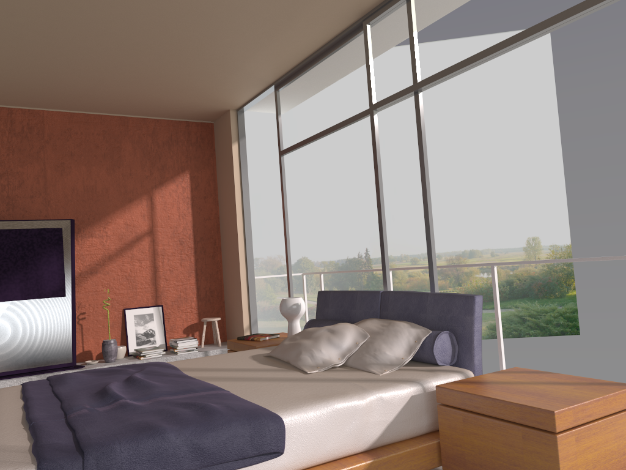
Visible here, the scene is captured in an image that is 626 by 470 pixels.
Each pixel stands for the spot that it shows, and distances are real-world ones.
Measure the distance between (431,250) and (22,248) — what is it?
4182 millimetres

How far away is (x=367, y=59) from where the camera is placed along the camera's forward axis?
441 centimetres

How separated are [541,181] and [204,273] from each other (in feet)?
61.9

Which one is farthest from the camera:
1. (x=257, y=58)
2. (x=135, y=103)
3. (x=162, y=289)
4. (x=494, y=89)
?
(x=494, y=89)

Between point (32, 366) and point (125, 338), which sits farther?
point (125, 338)

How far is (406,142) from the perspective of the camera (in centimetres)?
2316

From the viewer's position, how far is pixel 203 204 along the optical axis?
7015mm

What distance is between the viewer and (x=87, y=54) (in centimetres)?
477

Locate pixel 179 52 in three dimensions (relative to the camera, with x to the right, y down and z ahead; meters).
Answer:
(-1.20, -1.64, 4.89)

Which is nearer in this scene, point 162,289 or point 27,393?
point 27,393

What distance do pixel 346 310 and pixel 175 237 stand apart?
346cm

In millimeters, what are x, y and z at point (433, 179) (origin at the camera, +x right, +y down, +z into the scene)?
(5103, -2364, 22914)

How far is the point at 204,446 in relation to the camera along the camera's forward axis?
6.57 feet

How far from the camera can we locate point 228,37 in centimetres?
463

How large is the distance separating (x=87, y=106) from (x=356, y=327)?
4.53 meters

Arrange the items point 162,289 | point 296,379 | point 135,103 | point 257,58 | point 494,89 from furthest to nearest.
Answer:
1. point 494,89
2. point 162,289
3. point 135,103
4. point 257,58
5. point 296,379

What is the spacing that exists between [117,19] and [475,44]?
21.5 m

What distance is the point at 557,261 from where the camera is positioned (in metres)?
3.84

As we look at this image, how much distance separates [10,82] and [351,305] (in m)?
4.04

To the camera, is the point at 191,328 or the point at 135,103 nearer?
the point at 135,103

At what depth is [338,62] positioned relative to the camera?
17.7ft

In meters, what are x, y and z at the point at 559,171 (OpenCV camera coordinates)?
(10.07, -2.61, 22.13)

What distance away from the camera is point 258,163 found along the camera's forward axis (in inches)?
951
